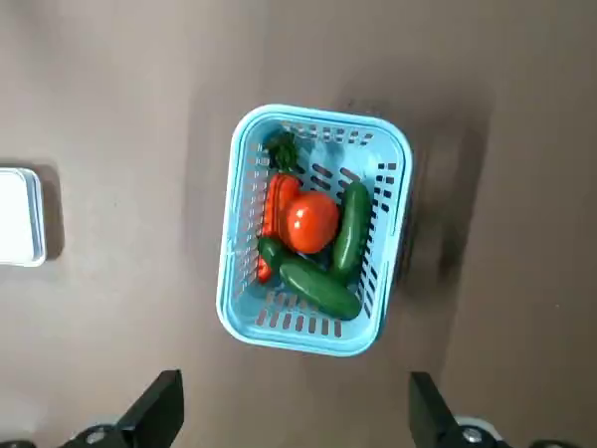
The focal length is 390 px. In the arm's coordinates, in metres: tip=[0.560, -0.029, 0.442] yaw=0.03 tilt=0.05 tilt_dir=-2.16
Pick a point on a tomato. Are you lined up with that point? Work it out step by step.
Tomato: at (311, 221)
Where the gripper would land: (323, 237)
Error right in the picture ≈ -0.013 m
Error up in the picture ≈ 0.022 m
Picture right, in the arm's axes = (cos(yaw), sin(yaw)) = (cos(0.03), sin(0.03)) = (1.000, 0.030)
Picture up, in the arm's axes = (-sin(yaw), cos(yaw)) = (-0.030, 1.000)
Move = error right × picture right + error up × picture up = -0.013 × (1.000, 0.030) + 0.022 × (-0.030, 1.000) = (-0.014, 0.022) m
Goal = tip + move = (0.560, -0.029) + (-0.014, 0.022) = (0.546, -0.007) m
Distance to move = √((-0.014)² + 0.022²) = 0.026 m
Lined up (within 0.02 m)? 0.026 ≥ 0.02, so no
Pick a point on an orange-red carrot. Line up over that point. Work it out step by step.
Orange-red carrot: at (275, 210)
Where the gripper would land: (323, 237)
Error right in the picture ≈ -0.067 m
Error up in the picture ≈ 0.035 m
Picture right, in the arm's axes = (cos(yaw), sin(yaw)) = (cos(0.03), sin(0.03)) = (1.000, 0.030)
Picture up, in the arm's axes = (-sin(yaw), cos(yaw)) = (-0.030, 1.000)
Move = error right × picture right + error up × picture up = -0.067 × (1.000, 0.030) + 0.035 × (-0.030, 1.000) = (-0.068, 0.033) m
Goal = tip + move = (0.560, -0.029) + (-0.068, 0.033) = (0.492, 0.004) m
Distance to move = √((-0.068)² + 0.033²) = 0.076 m
Lined up to begin with (within 0.02 m)? 0.076 ≥ 0.02, so no
